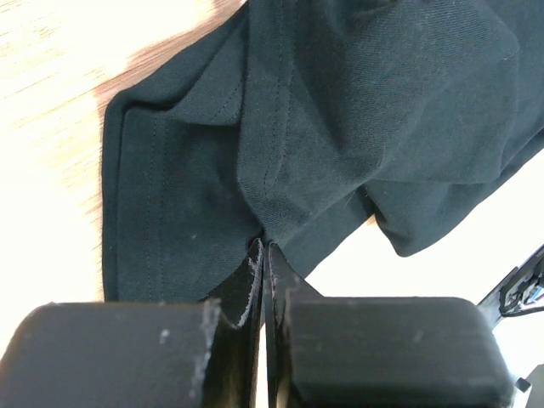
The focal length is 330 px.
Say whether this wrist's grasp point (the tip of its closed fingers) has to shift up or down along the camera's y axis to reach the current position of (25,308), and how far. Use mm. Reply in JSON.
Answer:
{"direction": "down", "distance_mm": 28}

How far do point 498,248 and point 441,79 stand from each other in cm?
39.5

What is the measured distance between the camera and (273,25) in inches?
4.97

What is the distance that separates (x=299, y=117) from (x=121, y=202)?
0.284 ft

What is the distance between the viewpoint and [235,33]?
0.133 metres

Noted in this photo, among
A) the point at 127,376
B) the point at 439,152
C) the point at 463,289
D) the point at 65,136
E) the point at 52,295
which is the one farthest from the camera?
the point at 463,289

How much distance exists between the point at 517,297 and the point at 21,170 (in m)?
0.644

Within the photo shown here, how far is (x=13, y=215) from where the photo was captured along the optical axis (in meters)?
0.134

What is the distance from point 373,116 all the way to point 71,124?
4.64 inches

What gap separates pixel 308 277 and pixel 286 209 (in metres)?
0.111

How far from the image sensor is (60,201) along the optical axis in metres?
0.141

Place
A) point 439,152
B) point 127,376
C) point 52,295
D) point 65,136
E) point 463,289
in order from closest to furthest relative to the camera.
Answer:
1. point 127,376
2. point 65,136
3. point 52,295
4. point 439,152
5. point 463,289

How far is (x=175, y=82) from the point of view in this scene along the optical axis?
0.133 m

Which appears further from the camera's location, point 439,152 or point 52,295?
point 439,152

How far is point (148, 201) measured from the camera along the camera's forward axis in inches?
5.99

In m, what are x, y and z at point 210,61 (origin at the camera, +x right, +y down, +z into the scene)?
(-0.025, -0.058, 0.133)

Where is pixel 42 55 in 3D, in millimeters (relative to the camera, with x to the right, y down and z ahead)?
(-83, -54, 119)

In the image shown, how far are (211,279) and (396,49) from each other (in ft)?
0.434

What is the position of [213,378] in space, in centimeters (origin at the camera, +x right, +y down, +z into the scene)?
(-0.7, 1.9, 3.7)

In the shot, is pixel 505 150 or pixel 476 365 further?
pixel 505 150

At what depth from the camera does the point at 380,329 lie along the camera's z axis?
0.106 feet

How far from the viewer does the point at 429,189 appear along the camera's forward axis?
8.50 inches

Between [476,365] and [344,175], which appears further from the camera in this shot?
[344,175]

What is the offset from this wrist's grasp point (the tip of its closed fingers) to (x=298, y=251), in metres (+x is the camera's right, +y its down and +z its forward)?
(0.021, 0.012, 0.075)

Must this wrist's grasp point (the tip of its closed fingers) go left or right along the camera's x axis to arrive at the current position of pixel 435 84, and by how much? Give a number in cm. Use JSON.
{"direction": "right", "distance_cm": 6.1}

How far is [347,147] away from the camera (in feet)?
0.442

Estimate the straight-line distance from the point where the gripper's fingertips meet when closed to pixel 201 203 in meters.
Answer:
0.038
